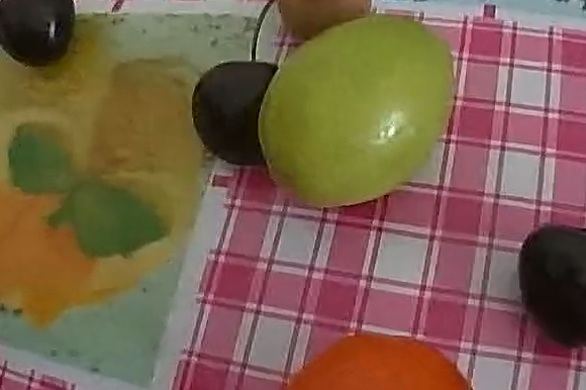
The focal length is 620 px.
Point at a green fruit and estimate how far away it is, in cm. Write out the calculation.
Pixel: (359, 103)
Opposite edges: (260, 143), (453, 79)
Size in the image = sqrt((453 - 260)^2 + (143 - 79)^2) = 203 px
True size ≈ 4.7 cm
Depth = focal length * true size / size in the image = 620 * 4.7 / 203 = 14.4 cm
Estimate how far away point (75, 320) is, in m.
0.160
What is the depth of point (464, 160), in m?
0.160
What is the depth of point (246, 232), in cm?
16.1
